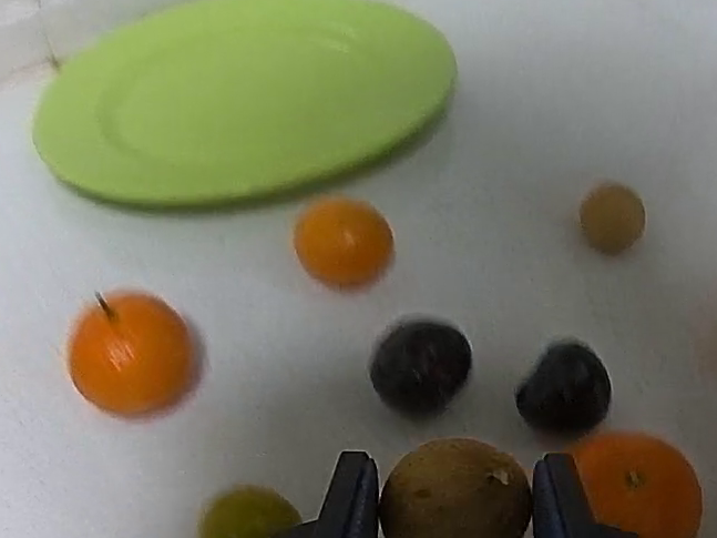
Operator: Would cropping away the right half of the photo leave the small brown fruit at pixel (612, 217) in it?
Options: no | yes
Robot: no
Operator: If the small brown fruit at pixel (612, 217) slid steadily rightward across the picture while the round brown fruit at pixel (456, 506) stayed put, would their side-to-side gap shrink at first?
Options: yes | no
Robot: no
